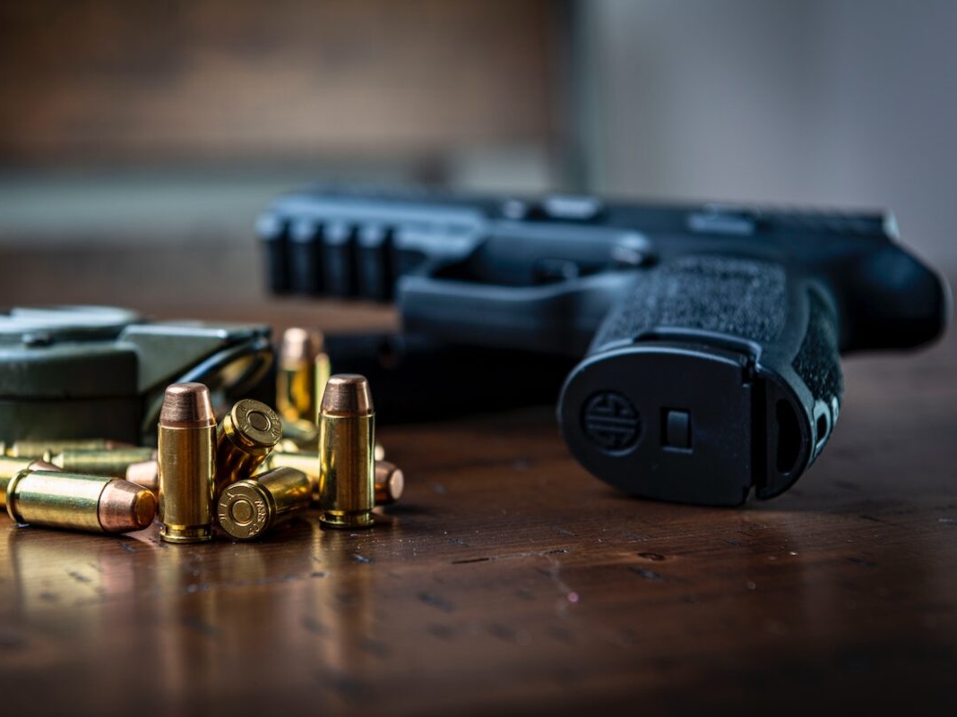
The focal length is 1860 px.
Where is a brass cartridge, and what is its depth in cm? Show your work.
Location: (186, 464)
Edges: (185, 542), (186, 383)
Apparent span = √((186 - 185)² + (542 - 383)²) = 159 px
Physical span ≈ 3.0 cm
Distance = focal length · physical span / apparent span = 1860 · 3.0 / 159 = 35.1 cm
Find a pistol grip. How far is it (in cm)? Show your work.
Location: (706, 382)
Edges: (571, 451), (835, 320)
Apparent span = √((835 - 571)² + (451 - 320)²) = 295 px
Physical span ≈ 5.9 cm
Distance = focal length · physical span / apparent span = 1860 · 5.9 / 295 = 37.2 cm
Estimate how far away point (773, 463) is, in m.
0.366
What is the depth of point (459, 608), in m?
0.316
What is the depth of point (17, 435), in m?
0.402
